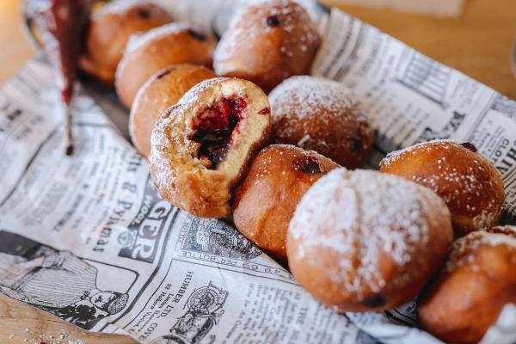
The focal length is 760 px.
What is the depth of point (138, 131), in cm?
44.1
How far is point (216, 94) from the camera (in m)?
0.389
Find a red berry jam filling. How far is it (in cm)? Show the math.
Position in the image: (218, 128)
Endpoints: (204, 156), (231, 98)
Size in pixels = √((231 - 204)² + (156 - 98)²) = 64 px
True size ≈ 3.3 cm
Distance = focal length × true size / size in pixels = 760 × 3.3 / 64 = 39.2 cm
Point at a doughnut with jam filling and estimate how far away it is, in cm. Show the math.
Position in the image: (209, 144)
Endpoints: (173, 205), (245, 81)
Size in pixels = √((245 - 173)² + (205 - 81)²) = 143 px
True size ≈ 7.3 cm
Distance = focal length × true size / size in pixels = 760 × 7.3 / 143 = 38.8 cm
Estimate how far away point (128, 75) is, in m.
0.487
